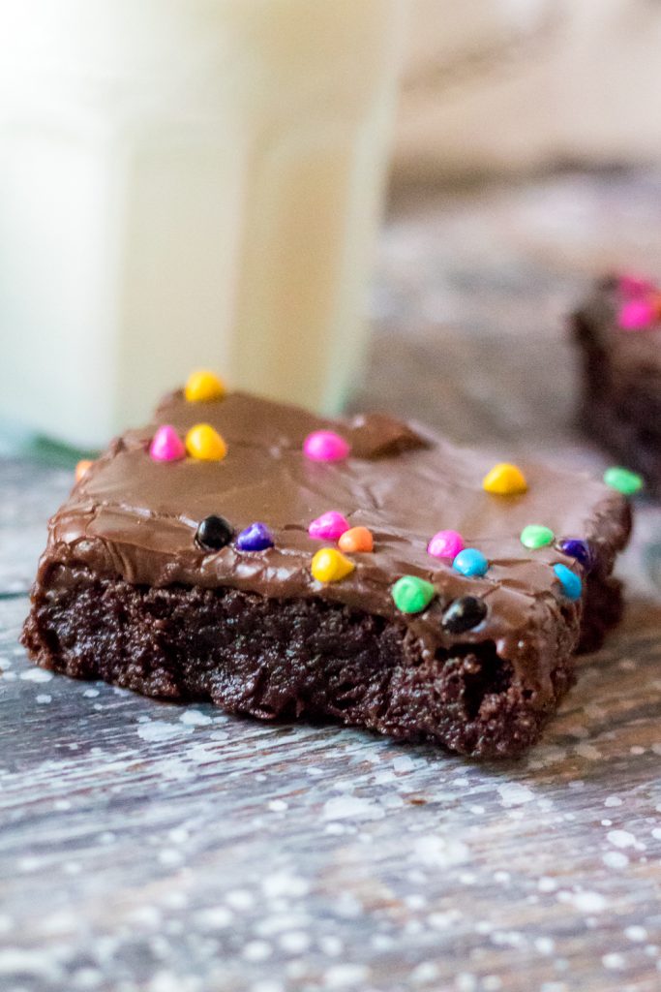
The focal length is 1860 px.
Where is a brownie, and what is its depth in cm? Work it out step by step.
Position in the image: (349, 625)
Endpoints: (43, 555), (617, 601)
Span in the image = √((617 − 43)² + (601 − 555)²) = 576 px
True span ≈ 6.3 cm
Distance from the camera = focal length × true span / span in the image = 1860 × 6.3 / 576 = 20.3 cm
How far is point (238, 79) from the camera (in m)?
0.237
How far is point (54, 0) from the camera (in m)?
0.229
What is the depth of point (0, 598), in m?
0.222
